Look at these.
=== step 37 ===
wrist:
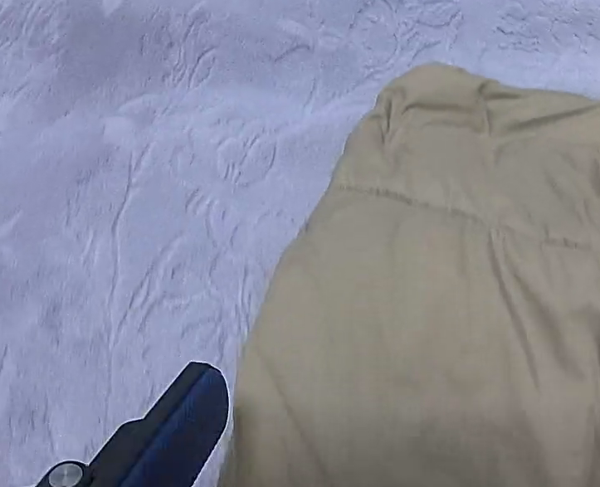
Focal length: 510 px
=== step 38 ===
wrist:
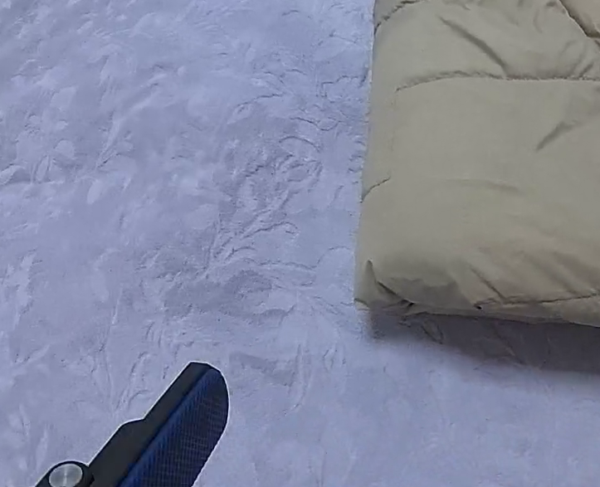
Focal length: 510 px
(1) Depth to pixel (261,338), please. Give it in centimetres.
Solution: The image puts pixel (261,338) at a depth of 32.9 centimeters.
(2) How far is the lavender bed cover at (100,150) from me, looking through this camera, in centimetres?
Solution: Looking through the camera, the lavender bed cover at (100,150) is about 43.3 centimeters away.
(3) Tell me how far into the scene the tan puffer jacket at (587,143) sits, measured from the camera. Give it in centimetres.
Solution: The tan puffer jacket at (587,143) appears at a camera distance of 22.9 centimeters.
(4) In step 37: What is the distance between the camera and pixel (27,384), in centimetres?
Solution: The depth at pixel (27,384) is 19.0 centimeters.
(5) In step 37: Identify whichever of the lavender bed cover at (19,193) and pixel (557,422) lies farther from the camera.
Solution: Checking the lavender bed cover at (19,193) against pixel (557,422), the farther from the camera turns out to be the lavender bed cover at (19,193).
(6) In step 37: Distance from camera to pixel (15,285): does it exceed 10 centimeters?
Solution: Yes
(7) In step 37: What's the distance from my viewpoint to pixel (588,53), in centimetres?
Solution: The distance from the camera to pixel (588,53) comes out to 23.7 centimeters.
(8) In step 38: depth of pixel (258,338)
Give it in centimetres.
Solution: The estimated depth of pixel (258,338) from the camera is 32.9 centimeters.
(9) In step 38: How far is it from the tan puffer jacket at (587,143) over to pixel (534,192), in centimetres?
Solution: The real-world distance between the tan puffer jacket at (587,143) and pixel (534,192) is approximately 4.2 centimeters.
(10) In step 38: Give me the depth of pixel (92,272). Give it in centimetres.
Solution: Pixel (92,272) sits 37.9 centimeters from the camera.
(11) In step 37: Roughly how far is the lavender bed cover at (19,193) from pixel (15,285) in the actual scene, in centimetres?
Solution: The vector from the lavender bed cover at (19,193) to pixel (15,285) has a length of 4.5 centimeters.
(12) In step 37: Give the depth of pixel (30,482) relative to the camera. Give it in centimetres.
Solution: From the look of it, pixel (30,482) is 17.6 centimeters from the camera.
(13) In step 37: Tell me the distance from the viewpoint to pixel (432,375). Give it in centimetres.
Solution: The z-distance from the camera to pixel (432,375) is 14.6 centimeters.
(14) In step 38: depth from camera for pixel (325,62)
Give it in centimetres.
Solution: The image puts pixel (325,62) at a depth of 40.5 centimeters.
